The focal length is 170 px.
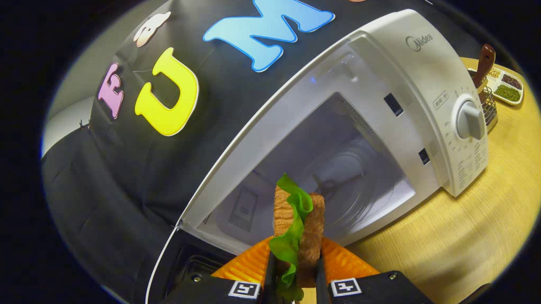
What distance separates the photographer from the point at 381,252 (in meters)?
0.154

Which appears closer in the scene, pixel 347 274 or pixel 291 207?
pixel 347 274

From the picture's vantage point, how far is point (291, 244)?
9.2 centimetres

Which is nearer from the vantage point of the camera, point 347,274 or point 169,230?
point 347,274

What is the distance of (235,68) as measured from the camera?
0.443 m

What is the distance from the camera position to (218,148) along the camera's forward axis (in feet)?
1.777

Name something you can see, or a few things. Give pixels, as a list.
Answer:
- light wood-grain tabletop (477,220)

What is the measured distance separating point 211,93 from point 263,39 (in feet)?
0.790

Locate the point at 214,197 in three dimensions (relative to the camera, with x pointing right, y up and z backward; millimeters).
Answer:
(-53, -46, -146)

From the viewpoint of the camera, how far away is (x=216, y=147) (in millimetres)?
542

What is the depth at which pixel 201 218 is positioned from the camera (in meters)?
0.172

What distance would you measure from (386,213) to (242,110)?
0.455m

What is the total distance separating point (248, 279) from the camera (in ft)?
0.219

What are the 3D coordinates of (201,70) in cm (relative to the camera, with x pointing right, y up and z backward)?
(-22.5, 29.7, -45.5)

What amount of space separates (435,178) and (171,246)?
340 mm

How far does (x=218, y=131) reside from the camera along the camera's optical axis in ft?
1.705

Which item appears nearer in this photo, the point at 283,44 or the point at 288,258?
the point at 288,258

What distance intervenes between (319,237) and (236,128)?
1.497ft
